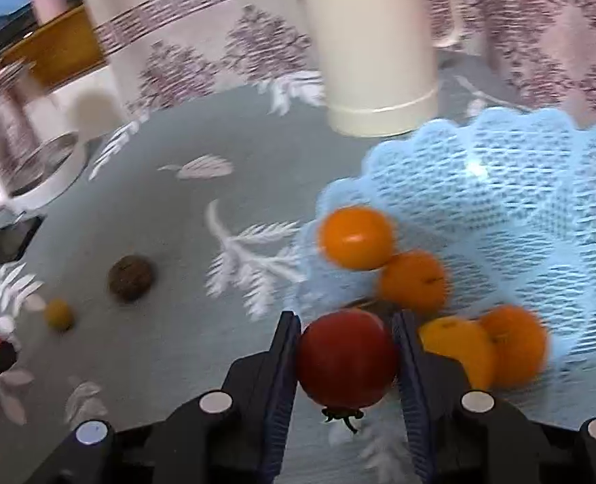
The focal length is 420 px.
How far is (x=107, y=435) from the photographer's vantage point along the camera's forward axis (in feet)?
0.23

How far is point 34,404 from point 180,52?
54.1 centimetres

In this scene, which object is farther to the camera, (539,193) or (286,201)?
(286,201)

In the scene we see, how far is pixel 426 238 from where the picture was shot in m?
0.26

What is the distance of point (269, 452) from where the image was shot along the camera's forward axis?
7.5 centimetres

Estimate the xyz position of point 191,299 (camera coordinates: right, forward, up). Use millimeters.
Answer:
(-78, 294, -41)

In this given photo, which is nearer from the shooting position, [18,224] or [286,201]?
[286,201]

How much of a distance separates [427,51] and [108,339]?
37.0 centimetres

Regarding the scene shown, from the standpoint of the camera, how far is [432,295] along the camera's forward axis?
8.10 inches

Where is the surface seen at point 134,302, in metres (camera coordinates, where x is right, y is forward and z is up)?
(-0.130, 0.309, -0.048)

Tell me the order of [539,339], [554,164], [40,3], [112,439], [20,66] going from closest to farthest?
[112,439] → [539,339] → [554,164] → [20,66] → [40,3]

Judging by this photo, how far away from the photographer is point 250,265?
29.9 cm

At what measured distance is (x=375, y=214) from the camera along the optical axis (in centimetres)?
21.8

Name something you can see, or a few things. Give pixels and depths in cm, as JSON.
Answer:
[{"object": "tomato", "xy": [347, 360], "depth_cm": 10.7}]

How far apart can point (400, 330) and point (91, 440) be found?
0.08 metres

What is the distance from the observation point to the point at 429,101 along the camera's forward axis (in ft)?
1.22

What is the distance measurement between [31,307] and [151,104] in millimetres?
394

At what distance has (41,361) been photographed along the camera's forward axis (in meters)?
0.29
